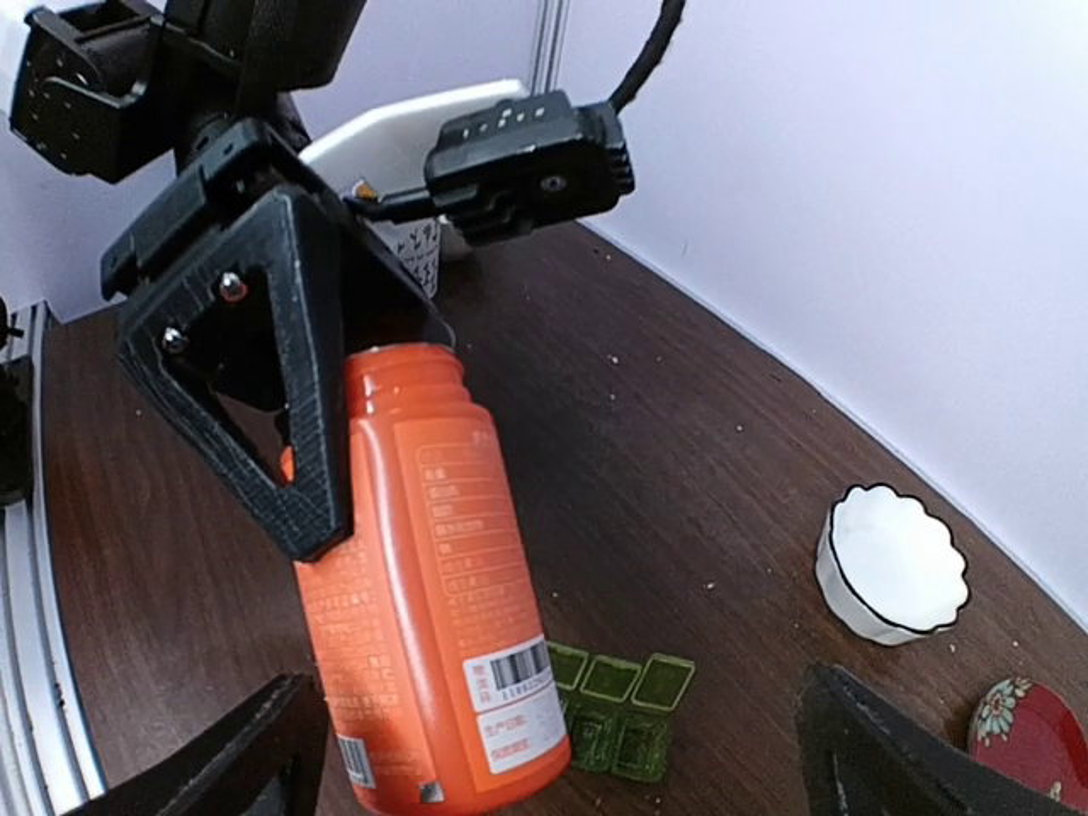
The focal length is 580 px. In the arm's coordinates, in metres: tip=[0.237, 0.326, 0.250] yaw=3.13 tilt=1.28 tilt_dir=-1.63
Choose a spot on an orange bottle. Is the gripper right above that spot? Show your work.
Orange bottle: at (420, 604)
Spot straight below the gripper: (547, 742)
Error right in the picture ≈ -0.027 m
Error up in the picture ≈ 0.020 m
Picture right, in the arm's axes = (cos(yaw), sin(yaw)) = (cos(3.13), sin(3.13)) = (-1.000, 0.012)
Picture up, in the arm's axes = (-sin(yaw), cos(yaw)) = (-0.012, -1.000)
Move = error right * picture right + error up * picture up = -0.027 * (-1.000, 0.012) + 0.020 * (-0.012, -1.000) = (0.027, -0.020) m
Goal = tip + move = (0.237, 0.326) + (0.027, -0.020) = (0.264, 0.306) m
Length of the move = sqrt(0.027^2 + (-0.020)^2) = 0.034 m
Lined up (within 0.02 m)? 0.034 >= 0.02, so no
